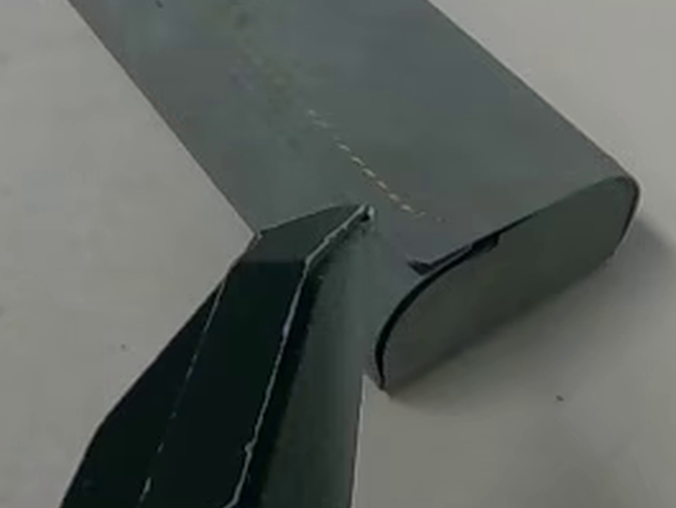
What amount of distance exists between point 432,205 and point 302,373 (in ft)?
0.286

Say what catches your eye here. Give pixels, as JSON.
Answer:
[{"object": "grey glasses case", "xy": [294, 67]}]

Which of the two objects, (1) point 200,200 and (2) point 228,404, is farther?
(1) point 200,200

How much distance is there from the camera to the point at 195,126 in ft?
0.622

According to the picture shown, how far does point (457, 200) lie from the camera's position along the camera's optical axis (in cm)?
16.0

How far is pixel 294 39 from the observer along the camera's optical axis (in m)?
0.186

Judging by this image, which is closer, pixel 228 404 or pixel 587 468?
pixel 228 404

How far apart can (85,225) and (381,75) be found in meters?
0.065

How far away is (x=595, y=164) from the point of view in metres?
0.166

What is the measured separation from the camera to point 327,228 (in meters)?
0.090

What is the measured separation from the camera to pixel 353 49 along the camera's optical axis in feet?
0.608

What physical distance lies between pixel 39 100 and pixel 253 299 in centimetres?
15.8

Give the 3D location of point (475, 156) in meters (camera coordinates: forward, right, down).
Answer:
(0.167, 0.023, -0.016)

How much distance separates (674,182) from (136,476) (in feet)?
0.547

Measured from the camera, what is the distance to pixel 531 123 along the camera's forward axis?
0.567 ft

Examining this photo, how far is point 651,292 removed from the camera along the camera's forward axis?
19.2 centimetres

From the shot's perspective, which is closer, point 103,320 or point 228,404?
point 228,404

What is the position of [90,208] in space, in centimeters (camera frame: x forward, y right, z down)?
(20.3, -4.8, -0.9)
